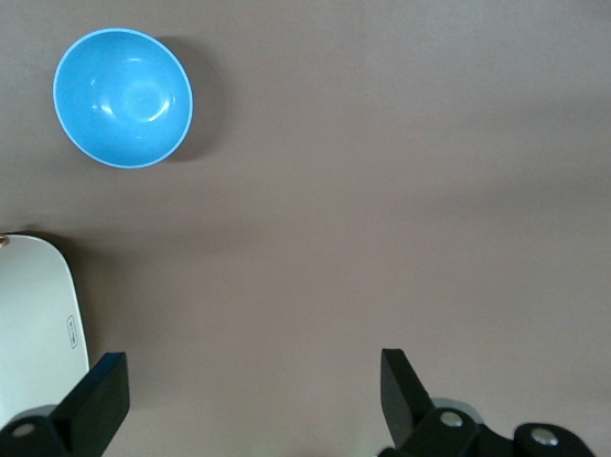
Dragging the blue bowl located at [121, 93] to the left in the image: away from the centre or toward the centre?
=> Away from the centre.
Pulling the toaster located at [7, 346] toward the side edge of the photo it's farthest from: left or right?
=> Right.
